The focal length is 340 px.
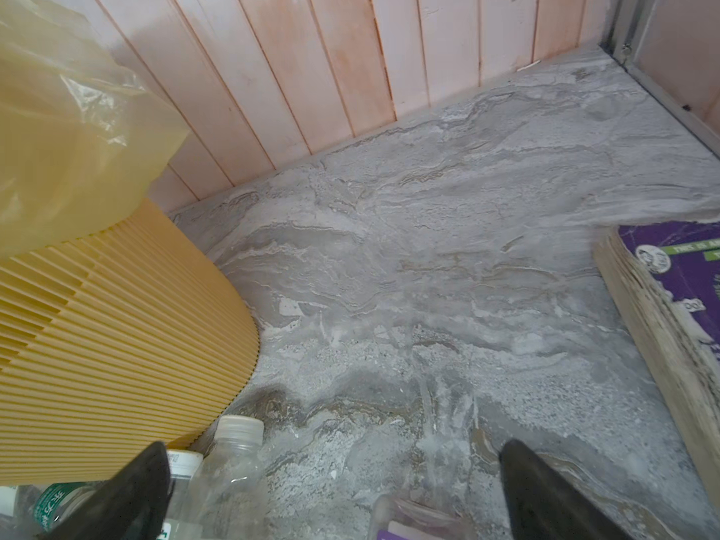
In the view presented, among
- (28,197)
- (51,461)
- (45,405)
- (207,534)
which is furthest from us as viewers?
(207,534)

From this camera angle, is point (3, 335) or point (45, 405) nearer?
point (3, 335)

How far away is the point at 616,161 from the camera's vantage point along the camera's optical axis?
346mm

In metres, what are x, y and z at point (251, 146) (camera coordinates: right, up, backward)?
(-0.167, 0.176, -0.496)

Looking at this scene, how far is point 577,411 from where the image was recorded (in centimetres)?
25.8

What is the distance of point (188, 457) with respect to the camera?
29.2 cm

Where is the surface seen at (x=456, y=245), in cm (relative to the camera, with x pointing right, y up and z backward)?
(9.7, 2.4, -35.2)

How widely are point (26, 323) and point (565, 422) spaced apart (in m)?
0.348

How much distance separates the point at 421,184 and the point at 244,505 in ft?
1.168

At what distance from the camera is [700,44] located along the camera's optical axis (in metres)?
0.376

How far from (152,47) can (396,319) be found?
41.2cm

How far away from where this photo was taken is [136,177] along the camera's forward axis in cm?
19.6

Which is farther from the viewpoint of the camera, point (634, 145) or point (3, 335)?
point (634, 145)

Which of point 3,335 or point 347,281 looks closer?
point 3,335

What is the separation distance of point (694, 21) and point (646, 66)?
0.227 ft

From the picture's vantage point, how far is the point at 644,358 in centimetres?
26.0

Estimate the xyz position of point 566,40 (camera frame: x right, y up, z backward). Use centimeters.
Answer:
(26.3, 27.7, -45.4)

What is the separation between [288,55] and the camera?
1.357ft

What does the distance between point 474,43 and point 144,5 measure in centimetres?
39.3

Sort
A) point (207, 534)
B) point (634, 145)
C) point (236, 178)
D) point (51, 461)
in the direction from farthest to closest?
point (236, 178), point (634, 145), point (207, 534), point (51, 461)

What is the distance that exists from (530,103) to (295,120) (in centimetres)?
30.3

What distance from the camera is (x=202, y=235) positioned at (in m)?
0.480

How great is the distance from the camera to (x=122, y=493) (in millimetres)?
71
